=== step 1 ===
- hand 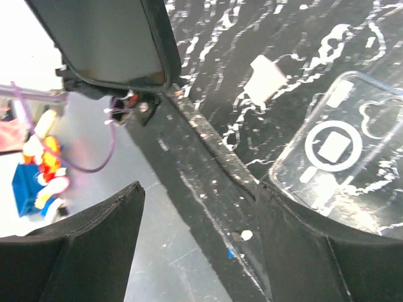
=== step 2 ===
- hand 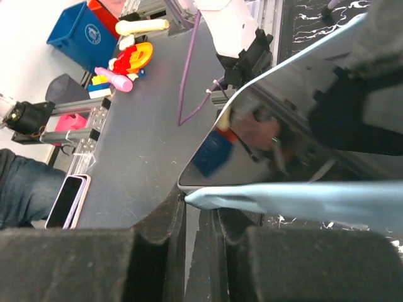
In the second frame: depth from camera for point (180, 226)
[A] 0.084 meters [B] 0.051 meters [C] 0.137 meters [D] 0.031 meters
A
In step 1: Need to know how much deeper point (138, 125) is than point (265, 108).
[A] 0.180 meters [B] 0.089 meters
A
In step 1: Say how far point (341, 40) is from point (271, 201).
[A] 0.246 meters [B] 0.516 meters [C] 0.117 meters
A
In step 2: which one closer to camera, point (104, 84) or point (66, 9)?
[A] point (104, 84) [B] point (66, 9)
A
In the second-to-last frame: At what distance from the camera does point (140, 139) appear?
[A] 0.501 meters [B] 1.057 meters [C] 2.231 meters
A
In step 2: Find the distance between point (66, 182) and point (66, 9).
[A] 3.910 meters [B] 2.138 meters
B
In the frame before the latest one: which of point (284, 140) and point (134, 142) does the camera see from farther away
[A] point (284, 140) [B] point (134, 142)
B
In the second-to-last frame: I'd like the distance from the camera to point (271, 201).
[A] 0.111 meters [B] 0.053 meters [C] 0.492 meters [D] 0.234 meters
A
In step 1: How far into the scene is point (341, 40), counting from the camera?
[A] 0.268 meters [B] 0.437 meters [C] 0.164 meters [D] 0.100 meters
A
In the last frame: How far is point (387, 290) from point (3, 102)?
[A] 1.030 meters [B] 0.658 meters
A
